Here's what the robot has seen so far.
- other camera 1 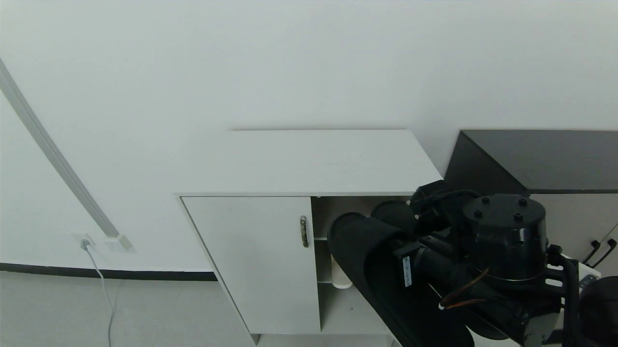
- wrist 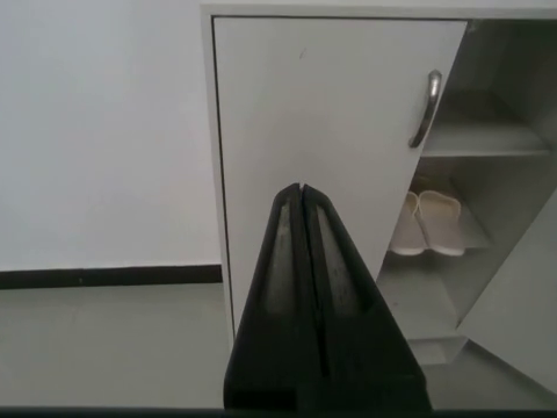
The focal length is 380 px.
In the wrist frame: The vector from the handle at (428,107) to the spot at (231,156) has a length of 22 cm.
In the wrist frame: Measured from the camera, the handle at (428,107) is 41 cm away.
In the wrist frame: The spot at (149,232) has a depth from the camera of 88 cm.
